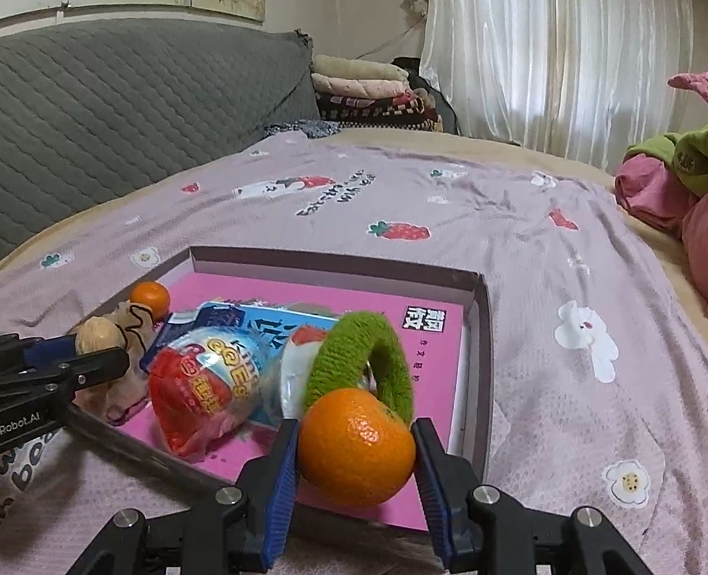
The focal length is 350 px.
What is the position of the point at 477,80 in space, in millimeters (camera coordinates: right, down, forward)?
(881, -1557, 2154)

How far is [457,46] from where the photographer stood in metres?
2.06

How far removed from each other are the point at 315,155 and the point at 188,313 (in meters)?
0.70

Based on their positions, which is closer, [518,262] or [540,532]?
[540,532]

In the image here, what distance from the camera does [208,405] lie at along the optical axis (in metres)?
0.15

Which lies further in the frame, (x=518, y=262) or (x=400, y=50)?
(x=400, y=50)

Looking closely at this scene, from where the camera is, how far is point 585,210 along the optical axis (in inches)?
21.42

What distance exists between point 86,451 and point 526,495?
256 mm

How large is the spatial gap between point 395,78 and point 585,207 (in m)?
1.49

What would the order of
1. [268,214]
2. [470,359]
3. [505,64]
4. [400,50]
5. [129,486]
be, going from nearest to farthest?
[129,486] → [470,359] → [268,214] → [505,64] → [400,50]

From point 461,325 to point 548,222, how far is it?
13.21 inches

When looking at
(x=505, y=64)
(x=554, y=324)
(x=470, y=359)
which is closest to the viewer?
(x=470, y=359)

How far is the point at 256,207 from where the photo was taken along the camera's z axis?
0.52 meters

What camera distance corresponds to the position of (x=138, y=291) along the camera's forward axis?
27.0 centimetres

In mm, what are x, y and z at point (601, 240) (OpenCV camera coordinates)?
(370, -85, 432)

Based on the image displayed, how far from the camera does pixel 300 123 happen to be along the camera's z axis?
145.8 cm

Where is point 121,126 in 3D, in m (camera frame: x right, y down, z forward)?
(-0.617, -0.461, 0.722)

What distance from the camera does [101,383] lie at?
157mm

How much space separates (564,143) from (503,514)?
2.82 meters

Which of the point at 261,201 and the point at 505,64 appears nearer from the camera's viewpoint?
the point at 261,201

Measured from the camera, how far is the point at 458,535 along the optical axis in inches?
2.27

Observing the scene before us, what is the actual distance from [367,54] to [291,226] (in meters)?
2.56

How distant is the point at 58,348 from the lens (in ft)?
0.53
